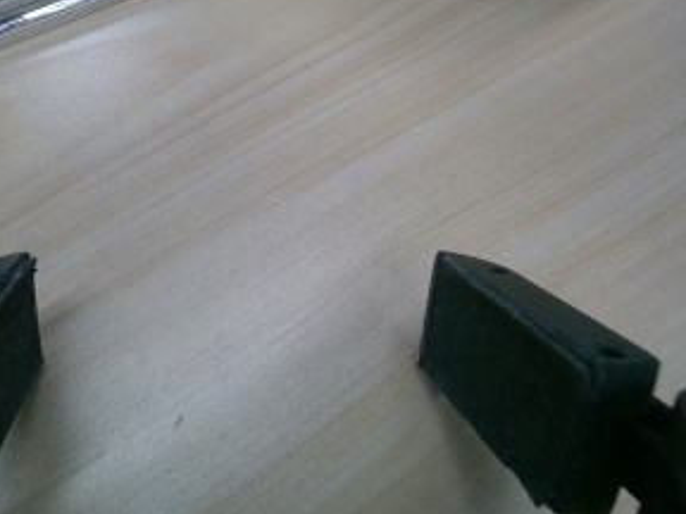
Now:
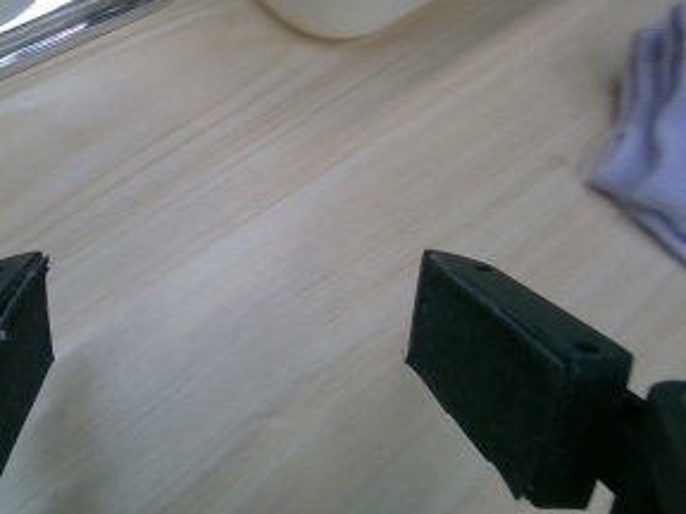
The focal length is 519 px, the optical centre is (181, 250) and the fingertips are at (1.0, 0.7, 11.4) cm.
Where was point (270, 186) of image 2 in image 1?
[401, 113]
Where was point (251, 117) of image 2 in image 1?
[374, 45]
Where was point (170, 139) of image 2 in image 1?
[288, 64]
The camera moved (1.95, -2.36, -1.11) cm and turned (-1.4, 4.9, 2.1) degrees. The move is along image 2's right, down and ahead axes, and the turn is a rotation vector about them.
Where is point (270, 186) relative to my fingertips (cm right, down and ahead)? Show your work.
Same point in image 1: (401, 113)
Lens distortion: small
Without the rotation = (401, 113) rotated by (1.4, -4.9, -2.1) degrees = (346, 97)
Parallax in y = 97 - 186 = -89 px
Pixels from centre = 97 - 250 = -153 px
Depth = (focal length * move down - pixels from centre * move ahead) / parallax = (519 * (-2.36) - (-153) * (-1.11)) / (-89) = (-1224.84 - 169.83) / (-89) = -1394.67 / (-89) = 15.7 cm
Right of the camera = (x - centre x) * depth / focal length = (270 - 181) * 15.7 / 519 = 2.7 cm
Down from the camera = (y - centre y) * depth / focal length = (186 - 250) * 15.7 / 519 = -1.9 cm
From the fingertips = (right, down, depth) - fingertips = (2.7, -1.9, 15.7) - (1.0, 0.7, 11.4) = (1.7, -2.6, 4.3) cm
If I closed now, would that point be between the fingertips? no
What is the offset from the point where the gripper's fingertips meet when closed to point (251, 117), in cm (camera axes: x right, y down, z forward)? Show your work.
Same point in image 1: (374, 45)
Lens distortion: small
Without the rotation = (374, 45) rotated by (1.4, -4.9, -2.1) degrees = (319, 30)
Parallax in y = 30 - 117 = -87 px
Pixels from centre = 30 - 250 = -220 px
Depth = (focal length * move down - pixels from centre * move ahead) / parallax = (519 * (-2.36) - (-220) * (-1.11)) / (-87) = (-1224.84 - 244.2) / (-87) = -1469.04 / (-87) = 16.9 cm
Right of the camera = (x - centre x) * depth / focal length = (251 - 181) * 16.9 / 519 = 2.3 cm
Down from the camera = (y - centre y) * depth / focal length = (117 - 250) * 16.9 / 519 = -4.3 cm
From the fingertips = (right, down, depth) - fingertips = (2.3, -4.3, 16.9) - (1.0, 0.7, 11.4) = (1.3, -5.0, 5.5) cm
If I closed now, would that point be between the fingertips? no
